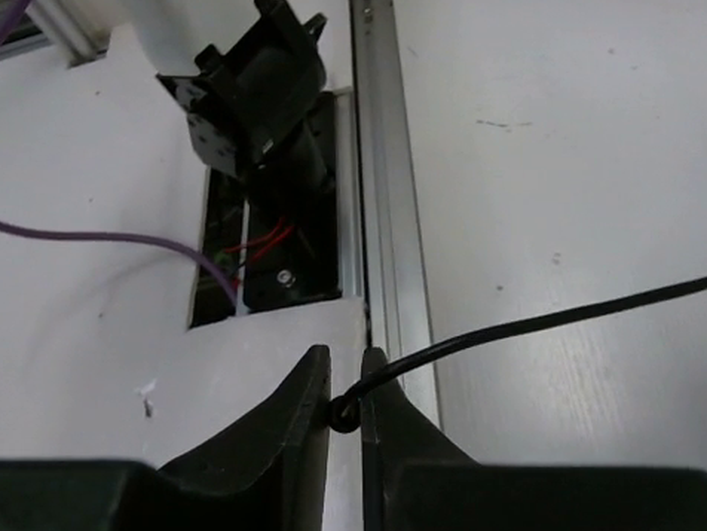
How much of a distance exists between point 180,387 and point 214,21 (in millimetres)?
226

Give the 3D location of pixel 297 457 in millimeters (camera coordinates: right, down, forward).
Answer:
(-8, 26, 79)

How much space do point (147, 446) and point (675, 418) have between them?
31.0cm

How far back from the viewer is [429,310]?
36.9cm

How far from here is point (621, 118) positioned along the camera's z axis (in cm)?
40.5

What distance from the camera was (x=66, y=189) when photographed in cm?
53.4

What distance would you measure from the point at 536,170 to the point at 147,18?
0.851ft

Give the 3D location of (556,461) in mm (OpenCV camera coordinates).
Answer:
(107, 103, 300)

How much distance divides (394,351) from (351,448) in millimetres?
281

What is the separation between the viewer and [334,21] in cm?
54.5

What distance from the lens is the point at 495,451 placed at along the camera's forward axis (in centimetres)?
31.2

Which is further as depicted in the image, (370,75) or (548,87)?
(370,75)

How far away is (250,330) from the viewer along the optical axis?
39.2 cm

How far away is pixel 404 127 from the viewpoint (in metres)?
0.46

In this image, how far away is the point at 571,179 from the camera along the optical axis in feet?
1.28

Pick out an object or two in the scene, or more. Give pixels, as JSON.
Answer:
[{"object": "cable", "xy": [594, 311]}]

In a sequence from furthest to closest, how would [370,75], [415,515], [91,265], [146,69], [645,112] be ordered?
[146,69] → [370,75] → [91,265] → [645,112] → [415,515]

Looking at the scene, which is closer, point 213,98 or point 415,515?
point 415,515
